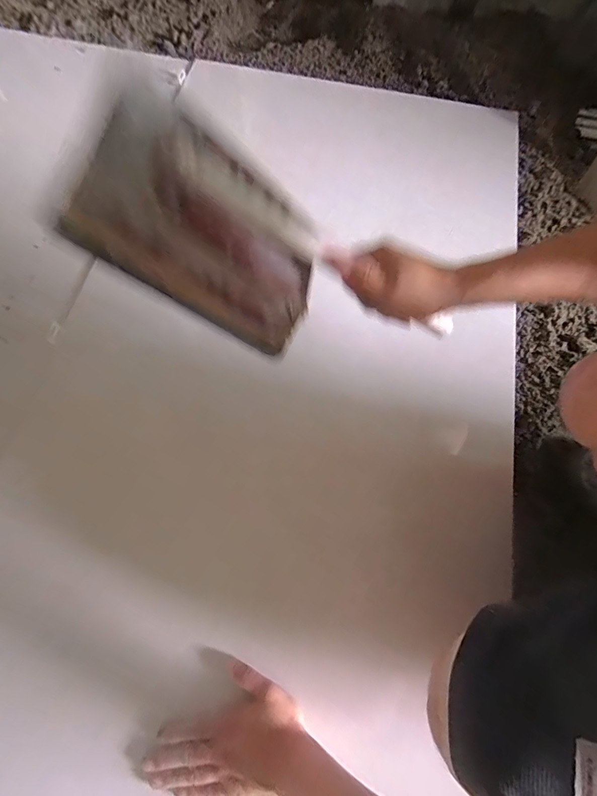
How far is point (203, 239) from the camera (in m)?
0.296
